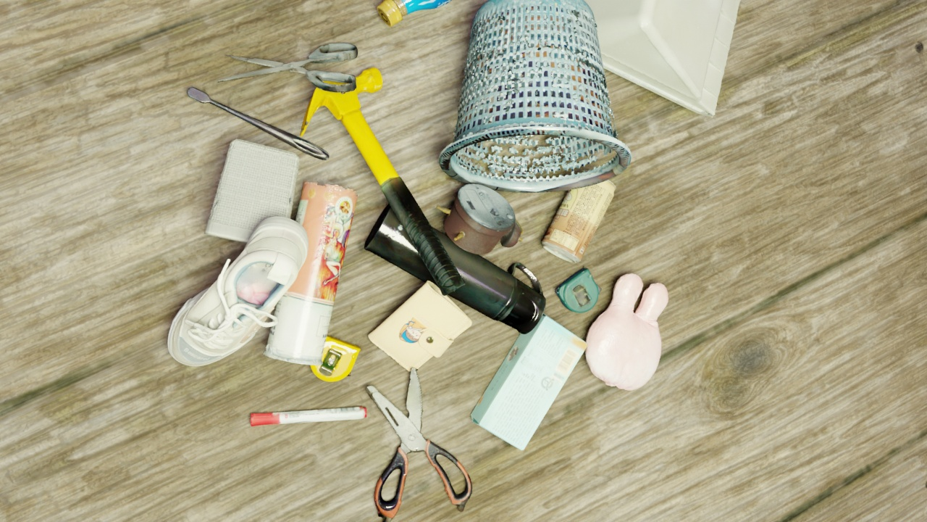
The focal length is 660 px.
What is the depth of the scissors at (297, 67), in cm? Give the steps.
Opposite edges: (219, 80), (355, 87)
Physical span across the line of sight ≈ 16.3 cm
Span in pixels = √((355 - 219)² + (87 - 80)²) = 136 px
Distance = focal length × physical span / span in pixels = 660 × 16.3 / 136 = 79.1 cm
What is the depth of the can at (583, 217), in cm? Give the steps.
Opposite edges: (606, 180), (563, 260)
Physical span across the line of sight ≈ 12.2 cm
Span in pixels = √((606 - 563)² + (260 - 180)²) = 91 px
Distance = focal length × physical span / span in pixels = 660 × 12.2 / 91 = 88.5 cm
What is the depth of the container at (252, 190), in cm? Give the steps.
Opposite edges: (265, 145), (241, 242)
Physical span across the line of sight ≈ 11.8 cm
Span in pixels = √((265 - 241)² + (242 - 145)²) = 100 px
Distance = focal length × physical span / span in pixels = 660 × 11.8 / 100 = 77.9 cm
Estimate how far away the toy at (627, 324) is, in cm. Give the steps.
Opposite edges: (626, 273), (626, 390)
Physical span across the line of sight ≈ 16.3 cm
Span in pixels = 390 - 273 = 117 px
Distance = focal length × physical span / span in pixels = 660 × 16.3 / 117 = 91.9 cm
